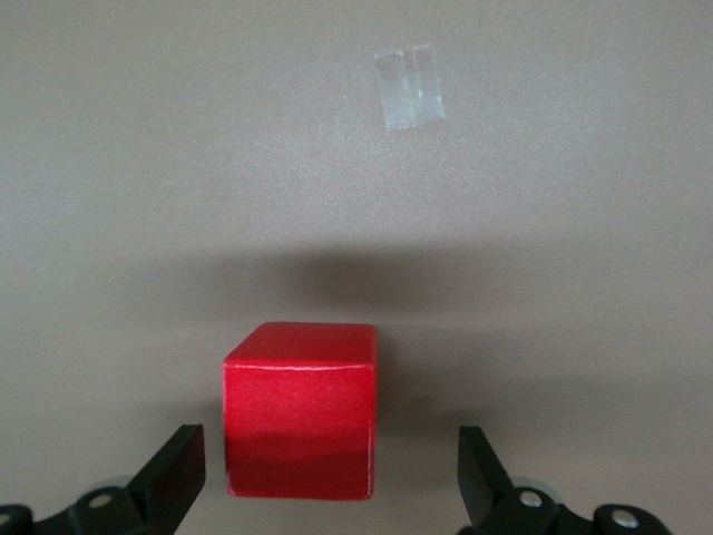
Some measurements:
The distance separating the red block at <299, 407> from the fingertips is 3.9 cm.
